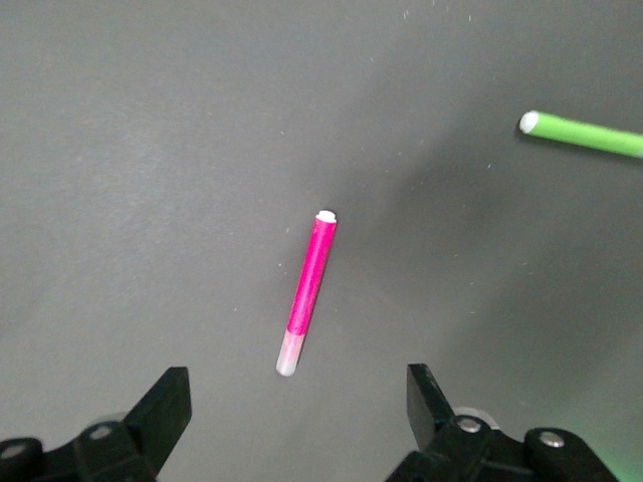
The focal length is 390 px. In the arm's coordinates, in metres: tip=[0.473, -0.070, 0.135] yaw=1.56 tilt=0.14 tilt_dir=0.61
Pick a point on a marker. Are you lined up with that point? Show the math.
Marker: at (308, 285)
Where the gripper would land: (296, 293)
Gap right in the image: about 0.009 m
Gap up in the image: about 0.006 m
Image right, in the arm's axes = (cos(yaw), sin(yaw)) = (cos(1.56), sin(1.56)) = (0.011, 1.000)
Image up, in the arm's axes = (-sin(yaw), cos(yaw)) = (-1.000, 0.011)
Move = gap right * image right + gap up * image up = 0.009 * (0.011, 1.000) + 0.006 * (-1.000, 0.011) = (-0.006, 0.009) m
Target = tip + move = (0.473, -0.070) + (-0.006, 0.009) = (0.467, -0.061) m
Distance to move = sqrt((-0.006)^2 + 0.009^2) = 0.011 m
Lined up (within 0.02 m)? 0.011 < 0.02, so yes
